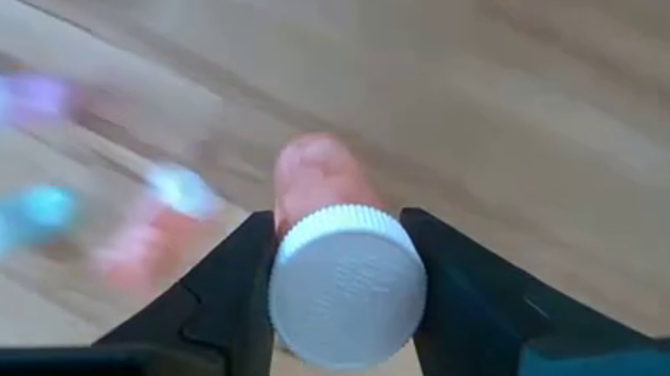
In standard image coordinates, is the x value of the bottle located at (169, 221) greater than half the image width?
No
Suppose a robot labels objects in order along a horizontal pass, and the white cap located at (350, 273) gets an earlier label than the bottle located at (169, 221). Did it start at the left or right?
Right
